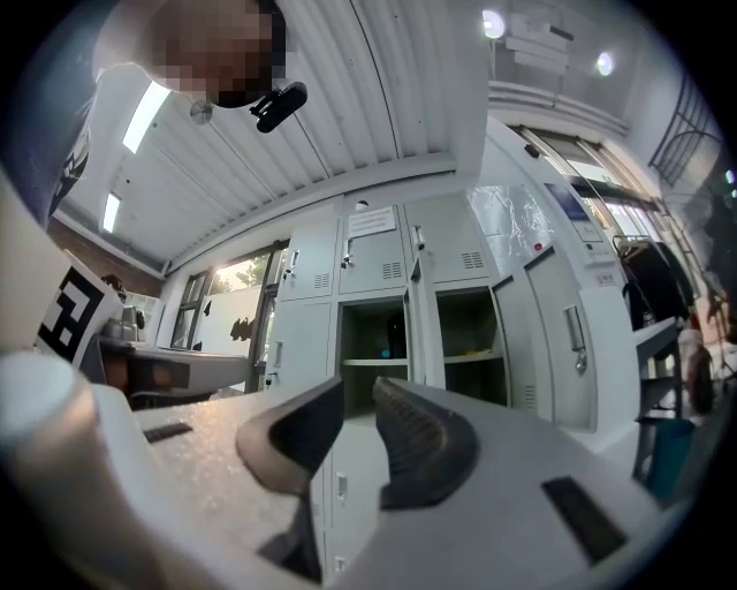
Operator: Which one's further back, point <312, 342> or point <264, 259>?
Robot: Point <264, 259>.
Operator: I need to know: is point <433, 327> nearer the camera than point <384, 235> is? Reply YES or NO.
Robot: YES.
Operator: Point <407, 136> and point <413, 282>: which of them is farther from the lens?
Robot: Point <407, 136>.
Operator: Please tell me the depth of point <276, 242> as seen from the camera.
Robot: 2.042 m.
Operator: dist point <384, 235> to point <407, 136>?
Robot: 1.294 m.
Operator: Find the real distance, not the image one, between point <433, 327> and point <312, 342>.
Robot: 0.463 m.
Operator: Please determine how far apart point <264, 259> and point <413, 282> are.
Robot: 2.211 m.
